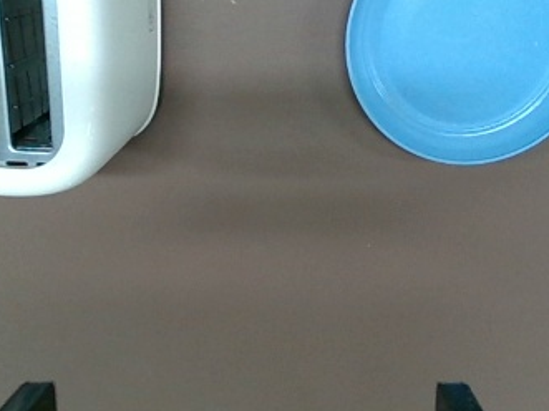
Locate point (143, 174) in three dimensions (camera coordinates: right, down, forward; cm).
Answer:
(-11.4, -2.7, 56.2)

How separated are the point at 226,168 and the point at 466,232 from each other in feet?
0.719

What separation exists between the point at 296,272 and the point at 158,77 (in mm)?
214

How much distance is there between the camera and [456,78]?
20.07 inches

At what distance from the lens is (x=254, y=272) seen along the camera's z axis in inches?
23.34

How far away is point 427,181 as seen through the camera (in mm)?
551

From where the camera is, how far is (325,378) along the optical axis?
633 mm

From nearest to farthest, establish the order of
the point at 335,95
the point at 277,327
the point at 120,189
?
1. the point at 335,95
2. the point at 120,189
3. the point at 277,327

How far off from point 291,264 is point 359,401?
0.163 meters

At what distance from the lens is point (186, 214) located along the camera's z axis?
0.574 m

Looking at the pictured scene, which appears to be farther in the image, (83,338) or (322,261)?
(83,338)

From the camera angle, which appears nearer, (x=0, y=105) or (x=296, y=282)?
(x=0, y=105)

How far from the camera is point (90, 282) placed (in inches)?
23.83

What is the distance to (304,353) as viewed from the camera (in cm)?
62.3

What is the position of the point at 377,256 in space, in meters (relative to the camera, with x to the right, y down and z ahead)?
(0.092, 0.045, 0.580)

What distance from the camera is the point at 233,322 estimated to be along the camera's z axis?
0.614m

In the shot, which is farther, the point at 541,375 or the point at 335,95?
the point at 541,375

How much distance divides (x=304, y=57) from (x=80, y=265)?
0.280 m

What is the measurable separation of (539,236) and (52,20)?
43.7cm

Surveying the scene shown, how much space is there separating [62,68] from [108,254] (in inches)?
10.32

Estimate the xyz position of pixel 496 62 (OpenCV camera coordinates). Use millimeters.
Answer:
(178, -115, 503)

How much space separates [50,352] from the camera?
25.09 inches

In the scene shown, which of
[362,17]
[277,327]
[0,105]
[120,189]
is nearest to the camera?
[0,105]
